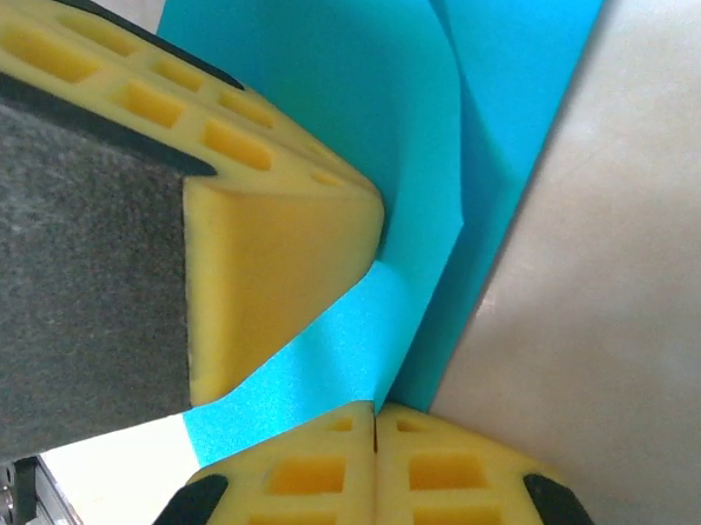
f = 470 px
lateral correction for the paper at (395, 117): 0.3 cm to the right.
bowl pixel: Not in view.
